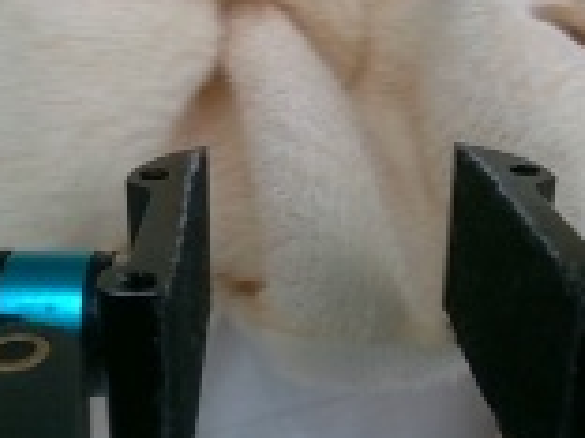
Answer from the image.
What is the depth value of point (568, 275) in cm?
7.7
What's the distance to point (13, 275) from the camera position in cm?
7.8
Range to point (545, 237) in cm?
8.2
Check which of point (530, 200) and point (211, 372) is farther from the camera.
point (211, 372)
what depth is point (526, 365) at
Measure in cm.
8.5
